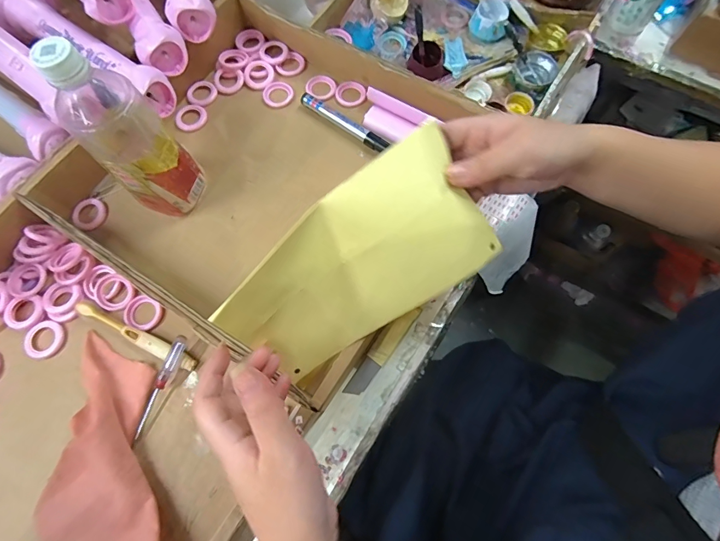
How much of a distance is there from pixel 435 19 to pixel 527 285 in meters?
0.819

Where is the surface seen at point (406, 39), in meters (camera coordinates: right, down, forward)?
(0.060, -0.297, 0.507)

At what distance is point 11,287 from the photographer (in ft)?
1.328

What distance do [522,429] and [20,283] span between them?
537 millimetres

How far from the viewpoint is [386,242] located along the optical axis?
290mm

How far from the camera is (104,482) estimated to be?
13.05 inches

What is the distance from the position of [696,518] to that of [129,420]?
408mm

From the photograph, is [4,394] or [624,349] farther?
[624,349]

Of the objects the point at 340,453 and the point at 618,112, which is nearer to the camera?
the point at 340,453

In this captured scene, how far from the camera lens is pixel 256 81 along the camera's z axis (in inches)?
19.48

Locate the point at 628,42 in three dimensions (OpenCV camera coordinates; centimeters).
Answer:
(34.1, -29.0, 50.1)

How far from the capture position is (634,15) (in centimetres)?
48.1

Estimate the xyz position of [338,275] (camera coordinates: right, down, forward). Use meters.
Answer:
(-0.016, 0.004, 0.295)

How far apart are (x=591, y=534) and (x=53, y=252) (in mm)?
522

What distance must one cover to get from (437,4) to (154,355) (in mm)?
552

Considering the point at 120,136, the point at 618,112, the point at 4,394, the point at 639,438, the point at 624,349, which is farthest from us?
the point at 624,349

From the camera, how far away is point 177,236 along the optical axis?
0.429 m

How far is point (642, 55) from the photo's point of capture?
50.0cm

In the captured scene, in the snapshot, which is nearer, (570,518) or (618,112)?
(570,518)

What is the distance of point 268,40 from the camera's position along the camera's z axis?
51.8 cm

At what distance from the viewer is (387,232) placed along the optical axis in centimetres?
28.7

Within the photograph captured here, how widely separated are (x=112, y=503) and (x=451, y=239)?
1.162 feet

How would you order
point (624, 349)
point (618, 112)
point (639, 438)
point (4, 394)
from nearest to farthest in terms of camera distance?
1. point (639, 438)
2. point (4, 394)
3. point (618, 112)
4. point (624, 349)
